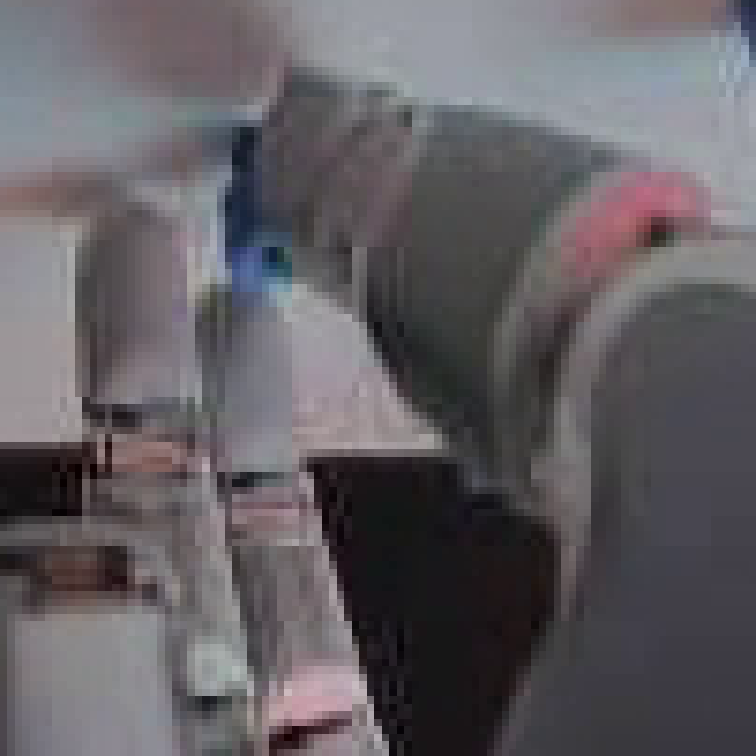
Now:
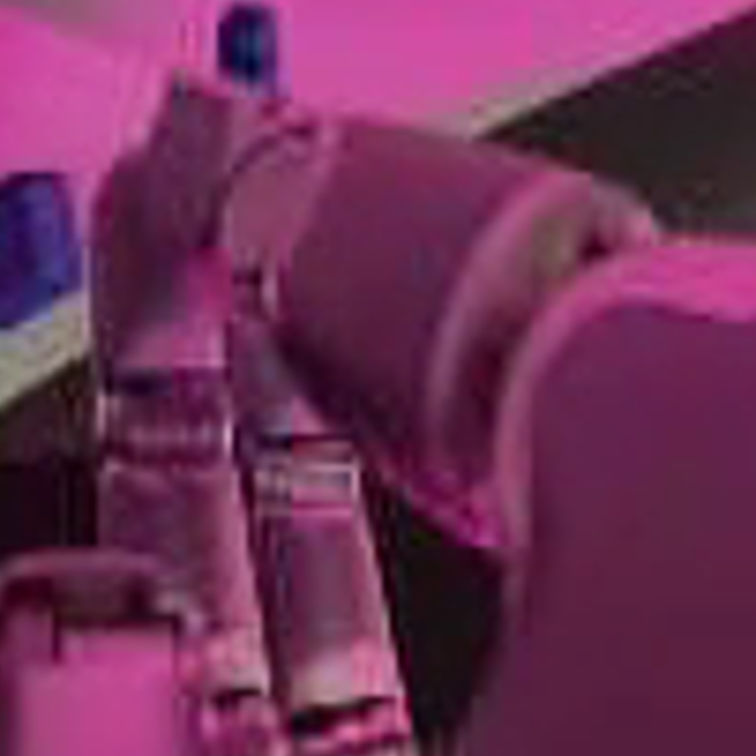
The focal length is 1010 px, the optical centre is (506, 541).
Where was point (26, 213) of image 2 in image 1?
out of view
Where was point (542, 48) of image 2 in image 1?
out of view
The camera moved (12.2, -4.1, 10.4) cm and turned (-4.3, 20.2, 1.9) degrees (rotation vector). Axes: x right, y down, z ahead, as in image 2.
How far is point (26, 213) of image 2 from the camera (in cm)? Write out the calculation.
Match in image 1: out of view, so can't triangulate
Depth ≈ 16.0 cm
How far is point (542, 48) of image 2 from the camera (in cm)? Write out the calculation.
Match in image 1: out of view, so can't triangulate
Depth ≈ 20.6 cm
